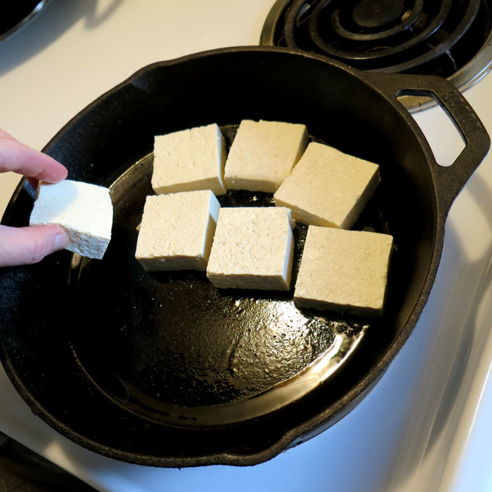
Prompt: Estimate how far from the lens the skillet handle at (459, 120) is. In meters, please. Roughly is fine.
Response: 0.45 m.

